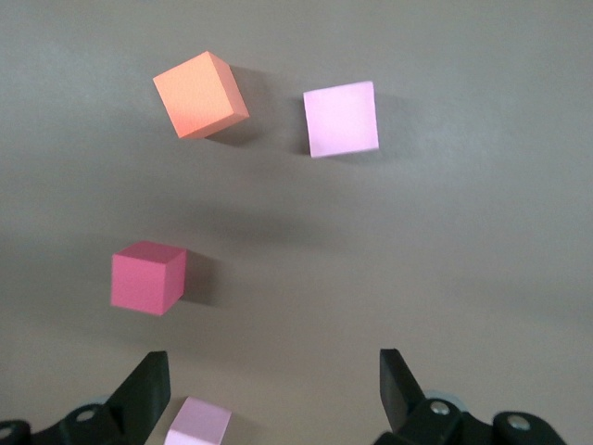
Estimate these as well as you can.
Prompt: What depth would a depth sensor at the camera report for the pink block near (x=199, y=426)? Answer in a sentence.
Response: Looking through the camera, the pink block near (x=199, y=426) is about 44.8 centimeters away.

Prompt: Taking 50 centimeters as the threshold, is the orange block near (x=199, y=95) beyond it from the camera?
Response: no

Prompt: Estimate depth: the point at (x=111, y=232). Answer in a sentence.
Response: The point at (x=111, y=232) is at a depth of 44.2 centimeters.

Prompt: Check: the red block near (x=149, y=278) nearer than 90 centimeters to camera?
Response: yes

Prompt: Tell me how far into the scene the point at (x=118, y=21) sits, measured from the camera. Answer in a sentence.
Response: The camera's distance to the point at (x=118, y=21) comes out to 38.7 centimeters.

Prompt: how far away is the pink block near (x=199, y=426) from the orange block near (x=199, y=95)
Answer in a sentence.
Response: Taking depth into account, the orange block near (x=199, y=95) and the pink block near (x=199, y=426) are 39.4 centimeters apart.

